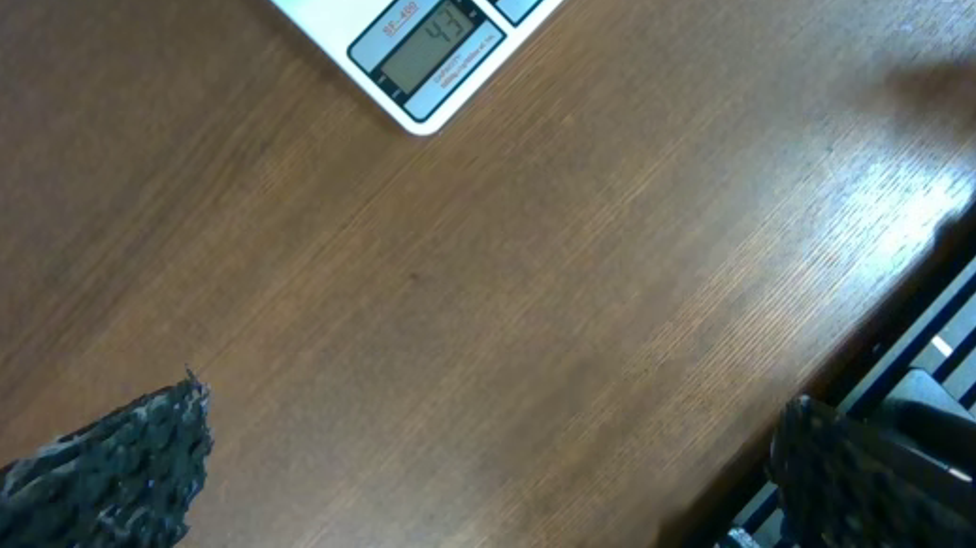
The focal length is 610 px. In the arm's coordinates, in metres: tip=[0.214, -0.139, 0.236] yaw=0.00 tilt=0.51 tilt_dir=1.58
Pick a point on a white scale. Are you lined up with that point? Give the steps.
White scale: at (419, 19)
Where the gripper would land: (500, 294)
Gap right in the image ≈ -0.046 m
Gap up in the image ≈ 0.146 m
Image right, in the arm's axes = (cos(yaw), sin(yaw)) = (cos(0.00), sin(0.00)) = (1.000, 0.000)
Image up, in the arm's axes = (-sin(yaw), cos(yaw)) = (0.000, 1.000)
Move = gap right · image right + gap up · image up = -0.046 · (1.000, 0.000) + 0.146 · (0.000, 1.000) = (-0.046, 0.146) m
Goal = tip + move = (0.214, -0.139) + (-0.046, 0.146) = (0.168, 0.007) m
Distance to move = √((-0.046)² + 0.146²) = 0.153 m
Lined up (within 0.02 m)? 0.153 ≥ 0.02, so no
